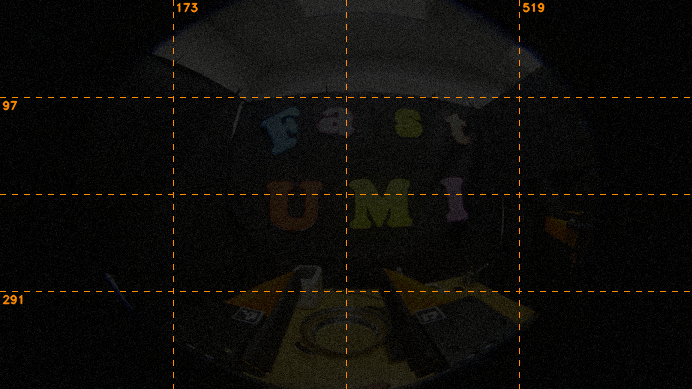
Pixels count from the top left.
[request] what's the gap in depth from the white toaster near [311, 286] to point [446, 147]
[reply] 47.4 cm
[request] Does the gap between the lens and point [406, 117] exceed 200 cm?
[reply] no
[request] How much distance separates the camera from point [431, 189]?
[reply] 98.4 cm
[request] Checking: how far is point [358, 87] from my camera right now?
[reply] 112.7 cm
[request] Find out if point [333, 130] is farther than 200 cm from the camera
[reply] no
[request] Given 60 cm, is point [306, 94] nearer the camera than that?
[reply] no
